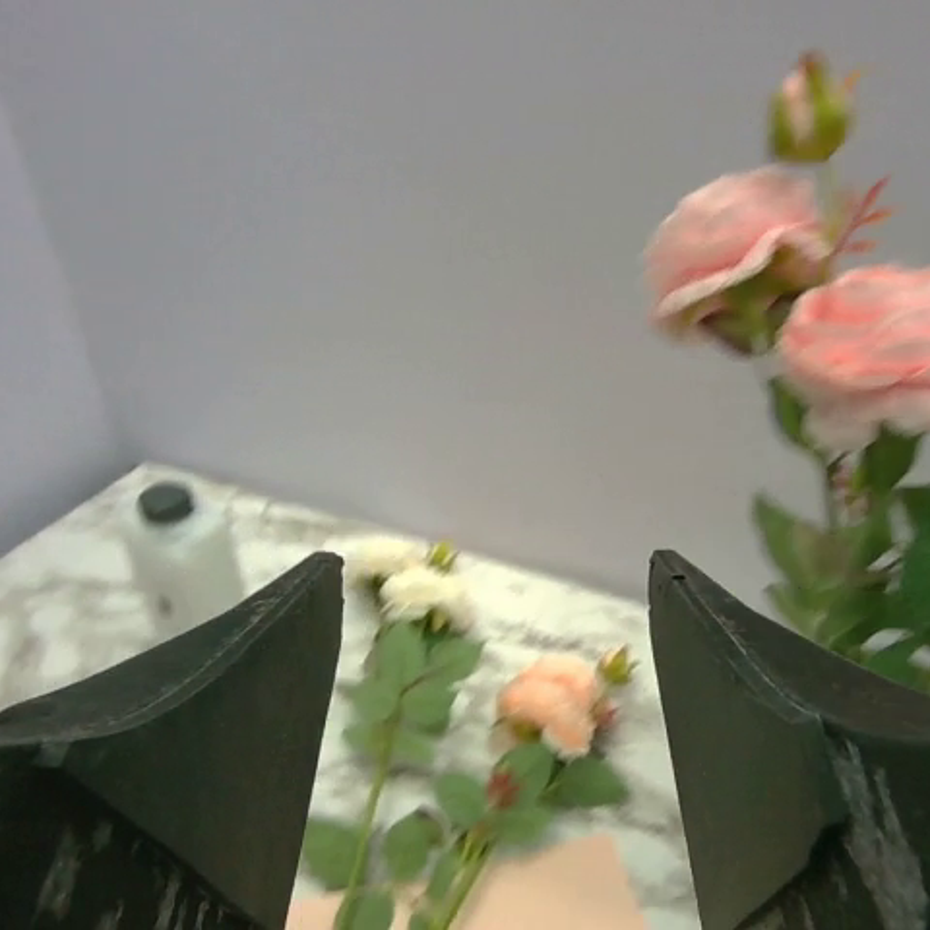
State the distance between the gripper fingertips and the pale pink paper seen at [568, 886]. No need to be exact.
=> 41 centimetres.
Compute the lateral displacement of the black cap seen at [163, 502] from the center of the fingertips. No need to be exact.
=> Should be 24 centimetres left.
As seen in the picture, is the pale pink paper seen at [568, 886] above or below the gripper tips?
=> In the picture, the pale pink paper seen at [568, 886] is below the gripper tips.
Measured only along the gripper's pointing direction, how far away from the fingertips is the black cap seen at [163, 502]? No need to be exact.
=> About 24 centimetres, forward only.
